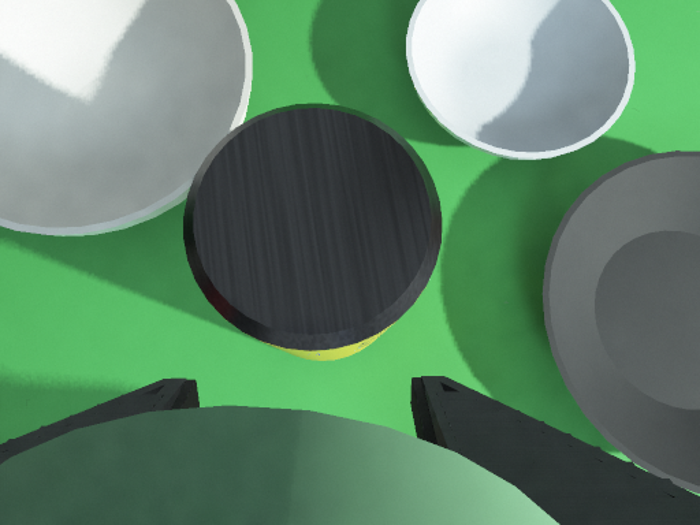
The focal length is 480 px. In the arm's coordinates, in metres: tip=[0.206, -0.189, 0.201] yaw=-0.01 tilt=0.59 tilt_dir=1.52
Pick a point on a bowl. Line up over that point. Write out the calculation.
Bowl: pixel (112, 107)
Spot straight below the gripper: (322, 381)
Offset right in the image ≈ -0.111 m
Offset up in the image ≈ 0.142 m
Image right, in the arm's axes = (cos(yaw), sin(yaw)) = (cos(-0.01), sin(-0.01)) = (1.000, -0.010)
Image up, in the arm's axes = (-sin(yaw), cos(yaw)) = (0.010, 1.000)
Move = offset right * image right + offset up * image up = -0.111 * (1.000, -0.010) + 0.142 * (0.010, 1.000) = (-0.110, 0.143) m
Goal = tip + move = (0.206, -0.189) + (-0.110, 0.143) = (0.096, -0.046) m
Length of the move = sqrt((-0.110)^2 + 0.143^2) = 0.180 m
Lined up before the move (within 0.02 m)? 0.180 >= 0.02, so no
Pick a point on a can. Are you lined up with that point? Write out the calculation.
Can: pixel (313, 229)
Spot straight below the gripper: (322, 381)
Offset right in the image ≈ 0.001 m
Offset up in the image ≈ 0.043 m
Image right, in the arm's axes = (cos(yaw), sin(yaw)) = (cos(-0.01), sin(-0.01)) = (1.000, -0.010)
Image up, in the arm's axes = (-sin(yaw), cos(yaw)) = (0.010, 1.000)
Move = offset right * image right + offset up * image up = 0.001 * (1.000, -0.010) + 0.043 * (0.010, 1.000) = (0.001, 0.043) m
Goal = tip + move = (0.206, -0.189) + (0.001, 0.043) = (0.207, -0.146) m
Length of the move = sqrt(0.001^2 + 0.043^2) = 0.043 m
Lined up (within 0.02 m)? 0.043 >= 0.02, so no
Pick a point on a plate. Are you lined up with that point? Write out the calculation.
Plate: pixel (633, 311)
Spot straight below the gripper: (322, 381)
Offset right in the image ≈ 0.154 m
Offset up in the image ≈ 0.033 m
Image right, in the arm's axes = (cos(yaw), sin(yaw)) = (cos(-0.01), sin(-0.01)) = (1.000, -0.010)
Image up, in the arm's axes = (-sin(yaw), cos(yaw)) = (0.010, 1.000)
Move = offset right * image right + offset up * image up = 0.154 * (1.000, -0.010) + 0.033 * (0.010, 1.000) = (0.154, 0.031) m
Goal = tip + move = (0.206, -0.189) + (0.154, 0.031) = (0.360, -0.158) m
Length of the move = sqrt(0.154^2 + 0.031^2) = 0.157 m
Lined up (within 0.02 m)? 0.157 >= 0.02, so no
